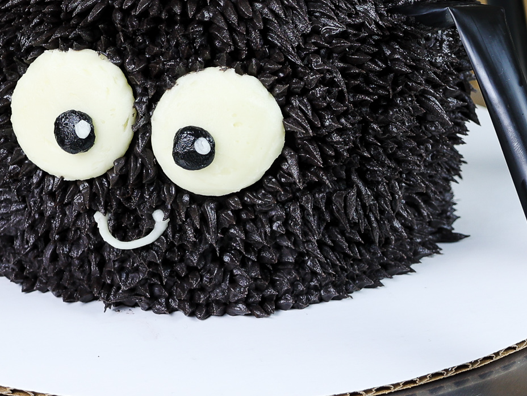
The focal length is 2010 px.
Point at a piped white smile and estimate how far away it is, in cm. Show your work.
Position in the image: (136, 240)
Endpoints: (101, 234), (167, 228)
Size in pixels = √((167 - 101)² + (234 - 228)²) = 66 px
Physical size ≈ 2.2 cm
Distance from the camera = focal length × physical size / size in pixels = 2010 × 2.2 / 66 = 67.0 cm
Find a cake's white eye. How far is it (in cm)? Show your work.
Position in the image: (73, 112)
Endpoints: (60, 50), (86, 177)
Size in pixels = √((86 - 60)² + (177 - 50)²) = 130 px
Physical size ≈ 4.1 cm
Distance from the camera = focal length × physical size / size in pixels = 2010 × 4.1 / 130 = 63.4 cm
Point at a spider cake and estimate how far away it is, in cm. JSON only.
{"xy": [197, 80], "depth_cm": 63.7}
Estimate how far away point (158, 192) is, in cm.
65.2
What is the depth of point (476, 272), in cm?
69.3
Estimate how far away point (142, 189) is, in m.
0.653
